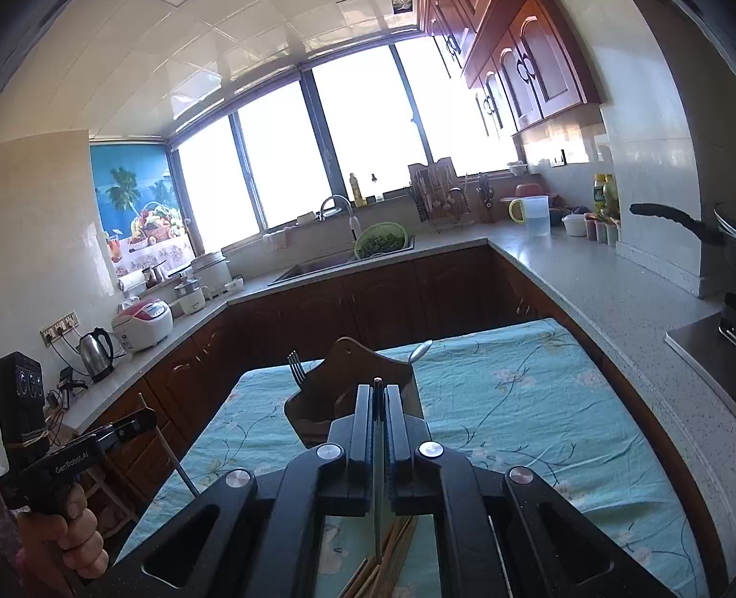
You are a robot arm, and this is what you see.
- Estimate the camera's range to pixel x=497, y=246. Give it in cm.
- around 107.0 cm
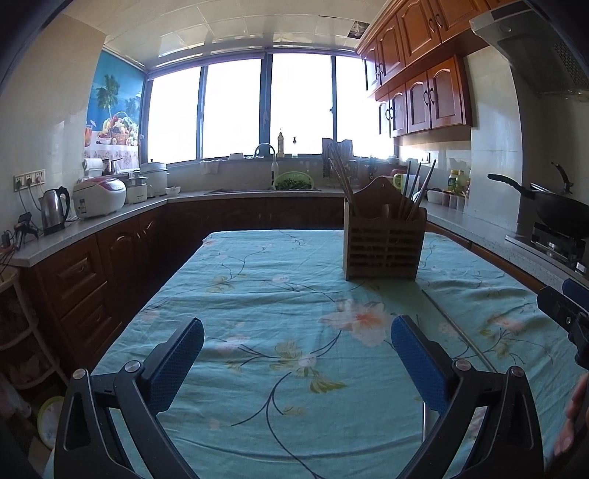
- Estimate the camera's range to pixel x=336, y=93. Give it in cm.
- around 177.6 cm
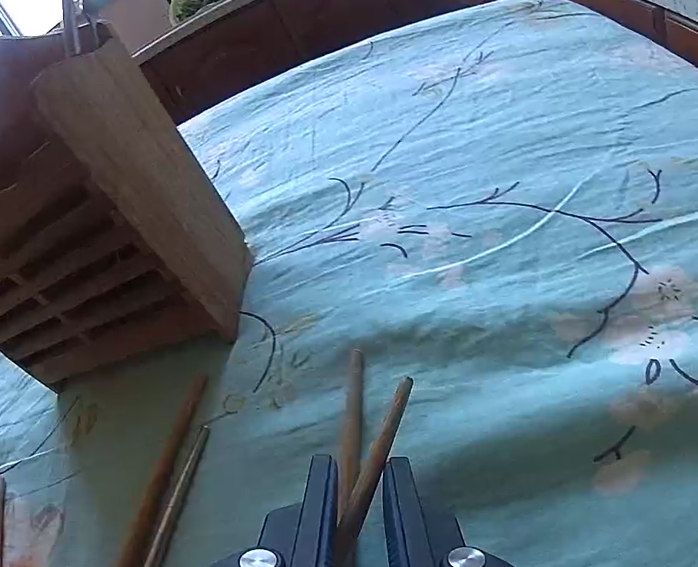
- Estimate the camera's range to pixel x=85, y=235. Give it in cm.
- around 16.1 cm
